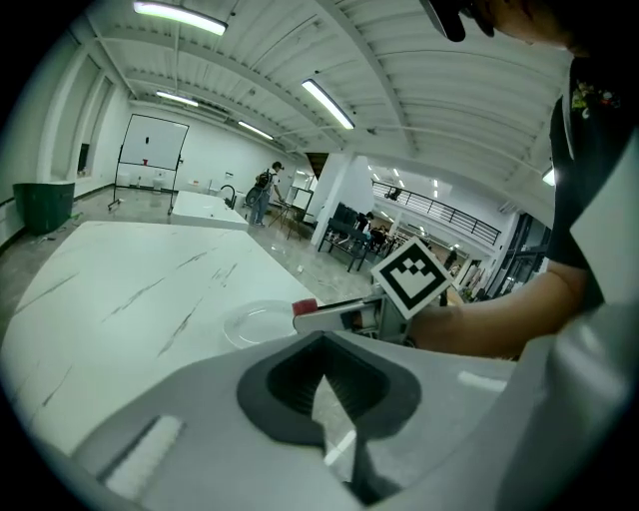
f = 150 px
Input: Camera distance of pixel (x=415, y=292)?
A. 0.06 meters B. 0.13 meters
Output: B
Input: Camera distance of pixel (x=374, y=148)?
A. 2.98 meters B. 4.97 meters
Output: A
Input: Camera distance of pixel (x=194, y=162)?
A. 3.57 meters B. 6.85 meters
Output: A
